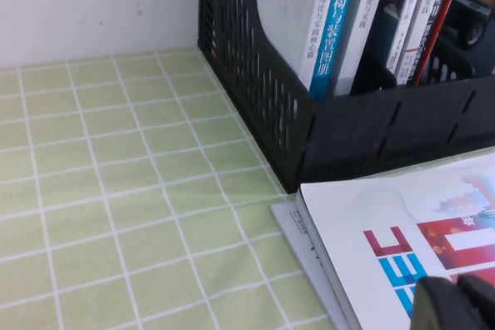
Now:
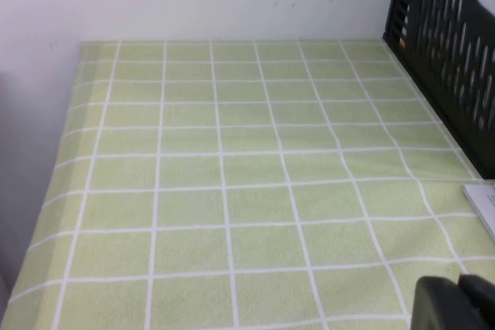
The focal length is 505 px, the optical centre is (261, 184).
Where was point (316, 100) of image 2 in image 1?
[136, 128]
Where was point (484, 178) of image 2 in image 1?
[288, 193]
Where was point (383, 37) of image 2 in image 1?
[198, 44]
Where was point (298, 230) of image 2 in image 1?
[126, 282]
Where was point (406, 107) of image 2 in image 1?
[221, 125]
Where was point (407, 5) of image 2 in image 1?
[213, 19]
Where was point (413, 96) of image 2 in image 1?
[228, 111]
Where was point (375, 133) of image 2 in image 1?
[194, 160]
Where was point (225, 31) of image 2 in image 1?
[32, 55]
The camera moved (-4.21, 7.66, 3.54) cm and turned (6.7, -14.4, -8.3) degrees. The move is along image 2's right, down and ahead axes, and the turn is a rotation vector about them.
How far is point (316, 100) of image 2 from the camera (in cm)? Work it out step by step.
Same point in image 1: (136, 128)
Lens distortion: small
Corrected for the turn = (136, 128) rotated by (-6.7, 14.4, 8.3) degrees = (270, 180)
Parallax in y = 180 − 100 = 80 px
Pixels from centre = 180 − 184 = -4 px
Depth = (focal length × move down − pixels from centre × move ahead) ÷ parallax = (505 × 7.66 − (-4) × 3.54) ÷ 80 = (3868.3 − (-14.16)) ÷ 80 = 3882.46 ÷ 80 = 48.5 cm
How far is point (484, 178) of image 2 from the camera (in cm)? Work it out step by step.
Same point in image 1: (288, 193)
Lens distortion: small
Corrected for the turn = (288, 193) rotated by (-6.7, 14.4, 8.3) degrees = (414, 268)
Parallax in y = 268 − 178 = 90 px
Pixels from centre = 268 − 184 = 84 px
Depth = (focal length × move down − pixels from centre × move ahead) ÷ parallax = (505 × 7.66 − 84 × 3.54) ÷ 90 = (3868.3 − 297.36) ÷ 90 = 3570.94 ÷ 90 = 39.7 cm
